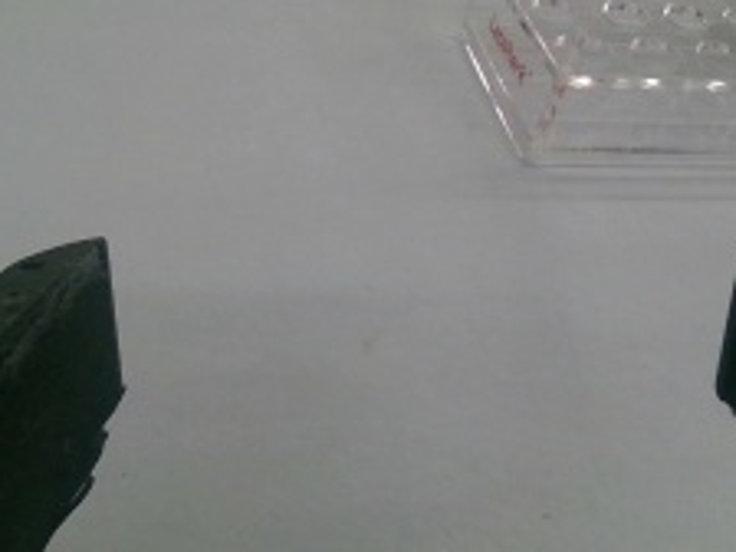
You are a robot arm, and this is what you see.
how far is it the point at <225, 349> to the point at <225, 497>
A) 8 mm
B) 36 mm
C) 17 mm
B
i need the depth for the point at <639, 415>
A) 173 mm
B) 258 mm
A
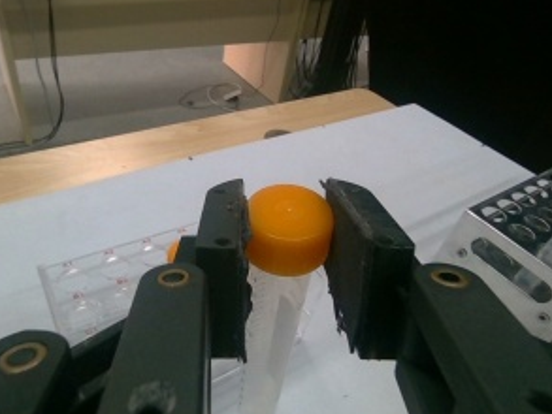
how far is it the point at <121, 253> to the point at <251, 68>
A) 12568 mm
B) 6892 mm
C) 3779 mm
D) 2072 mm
D
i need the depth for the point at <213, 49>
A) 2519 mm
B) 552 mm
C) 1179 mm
A
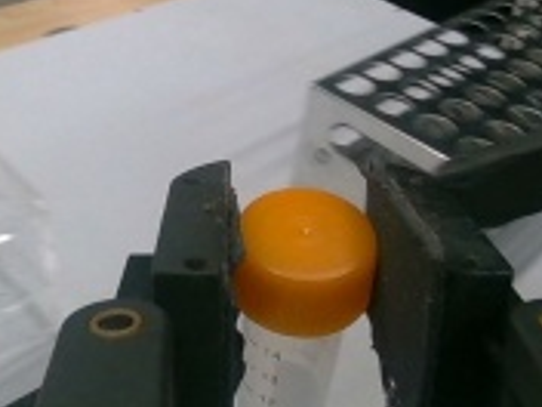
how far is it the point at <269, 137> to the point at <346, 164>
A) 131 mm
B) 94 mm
B
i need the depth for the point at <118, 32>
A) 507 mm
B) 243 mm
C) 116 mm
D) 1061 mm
A
